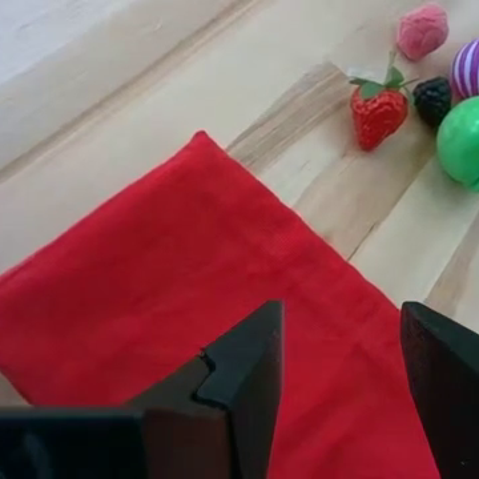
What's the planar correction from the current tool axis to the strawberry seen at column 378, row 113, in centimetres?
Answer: Move the gripper 3.1cm right and 4.2cm up.
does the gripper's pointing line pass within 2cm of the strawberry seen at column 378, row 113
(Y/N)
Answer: N.
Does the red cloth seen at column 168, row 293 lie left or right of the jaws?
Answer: I'd say left.
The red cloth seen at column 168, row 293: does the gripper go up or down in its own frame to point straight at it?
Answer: Move down.
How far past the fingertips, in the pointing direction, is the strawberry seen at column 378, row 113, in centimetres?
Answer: 15.7cm from the fingertips.
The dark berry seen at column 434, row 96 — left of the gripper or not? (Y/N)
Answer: N.
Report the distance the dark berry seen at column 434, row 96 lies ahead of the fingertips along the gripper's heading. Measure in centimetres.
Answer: Around 19.1cm to go.
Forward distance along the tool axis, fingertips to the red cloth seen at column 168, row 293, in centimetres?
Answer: About 7.3cm along the axis.
